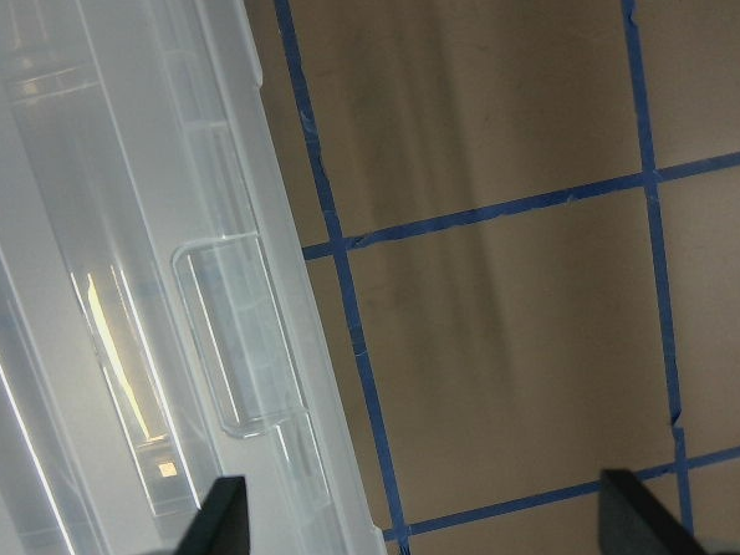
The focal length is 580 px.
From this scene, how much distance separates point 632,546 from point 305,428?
0.163 m

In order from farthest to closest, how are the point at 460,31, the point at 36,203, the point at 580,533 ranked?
the point at 580,533
the point at 460,31
the point at 36,203

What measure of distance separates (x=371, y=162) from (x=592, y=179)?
165 millimetres

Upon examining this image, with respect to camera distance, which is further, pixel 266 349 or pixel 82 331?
pixel 82 331

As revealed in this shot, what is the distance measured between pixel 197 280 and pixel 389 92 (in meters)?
0.202

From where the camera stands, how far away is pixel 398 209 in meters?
0.422

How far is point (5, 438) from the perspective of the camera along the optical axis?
33.1 centimetres

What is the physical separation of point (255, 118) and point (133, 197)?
12.6 centimetres

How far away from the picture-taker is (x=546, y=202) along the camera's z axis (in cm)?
42.8

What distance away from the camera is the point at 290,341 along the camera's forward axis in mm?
251

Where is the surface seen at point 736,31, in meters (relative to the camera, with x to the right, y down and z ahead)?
(0.266, -0.179, 0.414)

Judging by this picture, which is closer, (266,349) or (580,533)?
(266,349)

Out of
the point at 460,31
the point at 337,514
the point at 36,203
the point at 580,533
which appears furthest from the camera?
the point at 580,533

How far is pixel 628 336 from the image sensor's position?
452 millimetres

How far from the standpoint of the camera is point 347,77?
404 mm

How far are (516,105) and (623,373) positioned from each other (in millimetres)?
226

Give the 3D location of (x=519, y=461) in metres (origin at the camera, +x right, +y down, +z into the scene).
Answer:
(0.120, 0.148, 0.465)

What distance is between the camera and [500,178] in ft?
1.388

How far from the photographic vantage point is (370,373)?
0.444m

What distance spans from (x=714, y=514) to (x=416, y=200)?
372 mm

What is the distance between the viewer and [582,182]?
1.402ft

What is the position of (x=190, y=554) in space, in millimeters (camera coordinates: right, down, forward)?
(-34, 53, 111)
